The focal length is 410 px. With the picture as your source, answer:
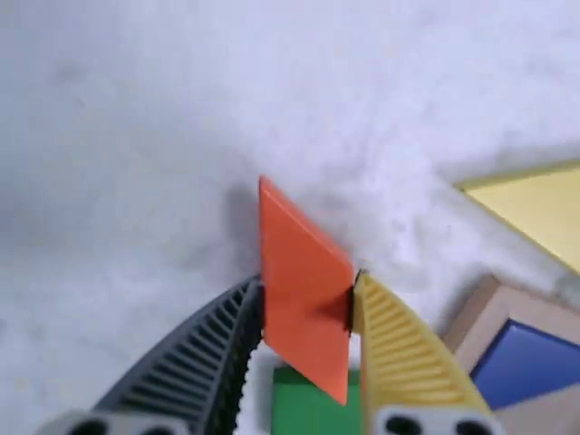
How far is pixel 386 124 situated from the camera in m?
0.108

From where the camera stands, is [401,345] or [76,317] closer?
[401,345]

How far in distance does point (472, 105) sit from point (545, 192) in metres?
0.034

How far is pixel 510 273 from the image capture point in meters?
0.129

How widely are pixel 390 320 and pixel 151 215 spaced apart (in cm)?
7.3

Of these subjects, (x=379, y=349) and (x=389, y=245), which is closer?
(x=379, y=349)

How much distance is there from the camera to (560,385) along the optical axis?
0.141m

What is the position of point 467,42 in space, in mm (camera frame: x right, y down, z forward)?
(45, -41, 100)

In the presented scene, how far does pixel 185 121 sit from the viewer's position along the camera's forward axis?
4.30 inches

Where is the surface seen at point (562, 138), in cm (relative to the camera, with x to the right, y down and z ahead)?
(7.5, -2.0, 11.0)

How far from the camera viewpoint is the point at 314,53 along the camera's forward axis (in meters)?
0.102

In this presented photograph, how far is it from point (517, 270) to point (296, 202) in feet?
0.239

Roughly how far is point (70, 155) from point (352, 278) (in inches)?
3.42

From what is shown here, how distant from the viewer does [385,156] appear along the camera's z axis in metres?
0.112

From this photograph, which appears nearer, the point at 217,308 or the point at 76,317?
the point at 217,308

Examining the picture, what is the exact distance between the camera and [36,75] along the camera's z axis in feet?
0.345

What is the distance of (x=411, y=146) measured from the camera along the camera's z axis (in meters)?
0.111

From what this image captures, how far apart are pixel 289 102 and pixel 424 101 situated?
0.113 ft

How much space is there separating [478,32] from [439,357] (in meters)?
0.077

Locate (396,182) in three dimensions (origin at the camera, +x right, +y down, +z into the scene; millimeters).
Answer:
(32, -8, 115)

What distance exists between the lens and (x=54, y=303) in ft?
0.441
